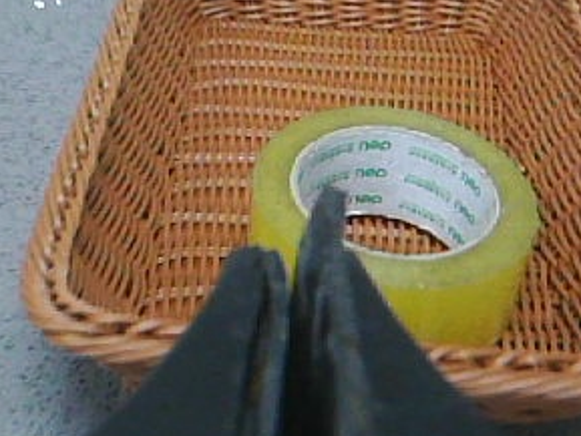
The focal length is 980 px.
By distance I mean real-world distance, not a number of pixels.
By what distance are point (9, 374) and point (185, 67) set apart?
205mm

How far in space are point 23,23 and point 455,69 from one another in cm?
25.4

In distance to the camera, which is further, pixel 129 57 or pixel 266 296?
pixel 129 57

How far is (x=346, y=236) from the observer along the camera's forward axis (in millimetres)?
443

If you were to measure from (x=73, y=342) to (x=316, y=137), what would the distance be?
13.9 centimetres

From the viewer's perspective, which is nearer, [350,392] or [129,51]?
[350,392]

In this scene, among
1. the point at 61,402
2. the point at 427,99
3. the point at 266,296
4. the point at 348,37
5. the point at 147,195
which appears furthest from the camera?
the point at 348,37

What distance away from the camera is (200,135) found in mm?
487

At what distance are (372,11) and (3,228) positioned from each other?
0.258m

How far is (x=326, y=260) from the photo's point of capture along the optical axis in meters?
0.113

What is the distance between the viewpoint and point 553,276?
42.5 cm

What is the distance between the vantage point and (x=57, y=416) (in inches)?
14.54

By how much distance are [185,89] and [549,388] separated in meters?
0.268

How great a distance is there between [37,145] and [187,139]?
74 mm

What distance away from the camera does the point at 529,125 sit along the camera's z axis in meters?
0.493

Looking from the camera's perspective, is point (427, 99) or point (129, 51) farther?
point (427, 99)

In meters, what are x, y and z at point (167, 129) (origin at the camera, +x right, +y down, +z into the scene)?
(-0.060, -0.043, 0.477)

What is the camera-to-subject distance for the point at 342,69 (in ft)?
1.788

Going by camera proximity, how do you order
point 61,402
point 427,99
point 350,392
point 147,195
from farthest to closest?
point 427,99
point 147,195
point 61,402
point 350,392

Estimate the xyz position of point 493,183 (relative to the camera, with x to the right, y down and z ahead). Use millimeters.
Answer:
(80, -13, 387)

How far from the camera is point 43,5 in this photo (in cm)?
59.2

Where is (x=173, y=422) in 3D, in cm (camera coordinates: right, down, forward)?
(-0.9, 1.6, 8.0)

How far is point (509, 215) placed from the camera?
14.67 inches
